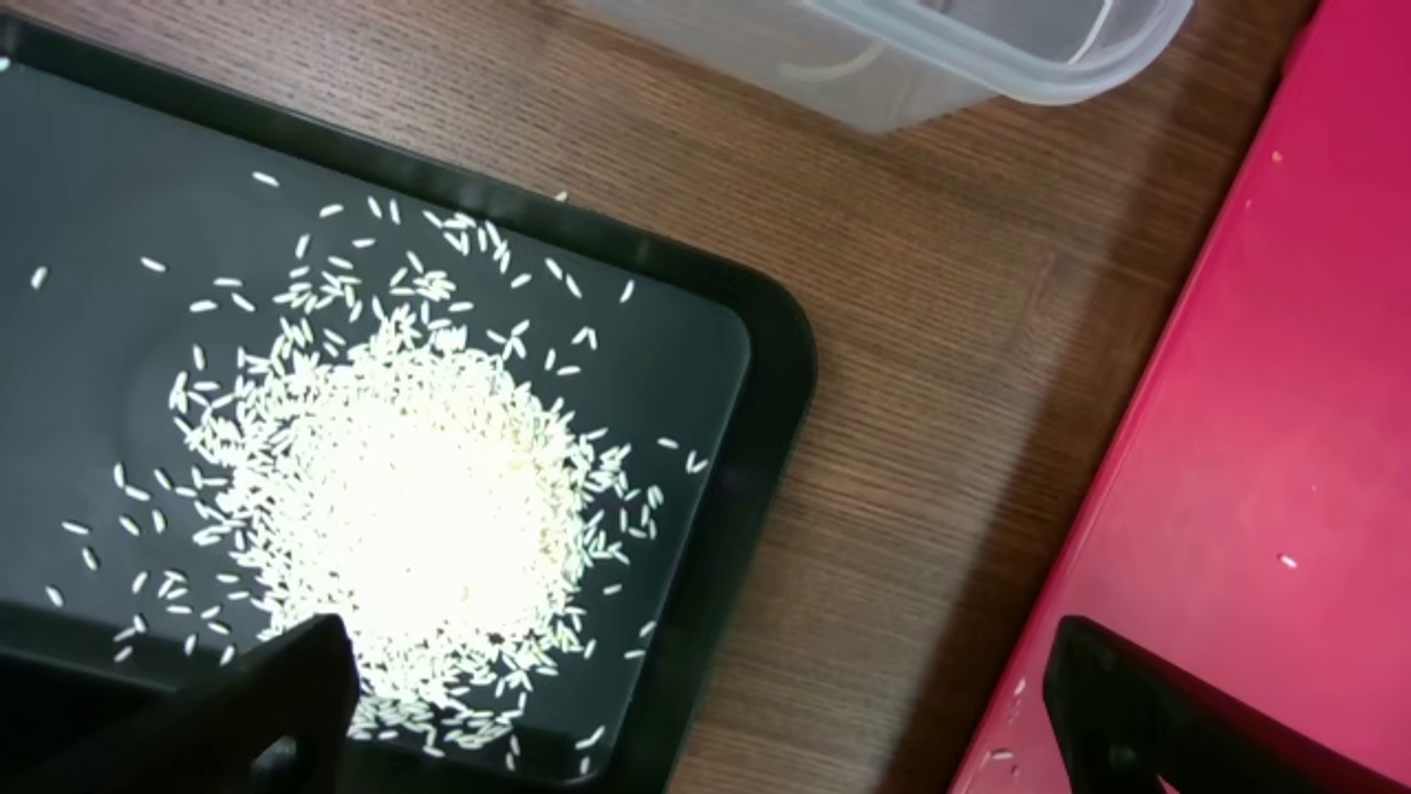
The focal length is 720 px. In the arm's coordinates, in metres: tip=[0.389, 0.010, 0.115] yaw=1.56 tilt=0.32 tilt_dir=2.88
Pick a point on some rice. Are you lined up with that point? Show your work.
Rice: pixel (419, 508)
Going straight down, the gripper lands at: (670, 450)
Error right in the picture ≈ -0.074 m
Error up in the picture ≈ -0.017 m
Picture right, in the arm's axes = (cos(yaw), sin(yaw)) = (cos(1.56), sin(1.56)) = (0.011, 1.000)
Picture up, in the arm's axes = (-sin(yaw), cos(yaw)) = (-1.000, 0.011)
Move = error right × picture right + error up × picture up = -0.074 × (0.011, 1.000) + (-0.017) × (-1.000, 0.011) = (0.016, -0.074) m
New position = tip + move = (0.389, 0.010) + (0.016, -0.074) = (0.405, -0.064) m
Length of the move = √(0.016² + (-0.074)²) = 0.076 m
Lined up (within 0.02 m)? 0.076 ≥ 0.02, so no
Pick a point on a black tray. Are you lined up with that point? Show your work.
Black tray: pixel (133, 179)
Going straight down, the gripper lands at: (670, 450)
Error right in the picture ≈ -0.144 m
Error up in the picture ≈ 0.076 m
Picture right, in the arm's axes = (cos(yaw), sin(yaw)) = (cos(1.56), sin(1.56)) = (0.011, 1.000)
Picture up, in the arm's axes = (-sin(yaw), cos(yaw)) = (-1.000, 0.011)
Move = error right × picture right + error up × picture up = -0.144 × (0.011, 1.000) + 0.076 × (-1.000, 0.011) = (-0.078, -0.143) m
New position = tip + move = (0.389, 0.010) + (-0.078, -0.143) = (0.311, -0.133) m
Length of the move = √((-0.078)² + (-0.143)²) = 0.163 m
Lined up (within 0.02 m)? 0.163 ≥ 0.02, so no
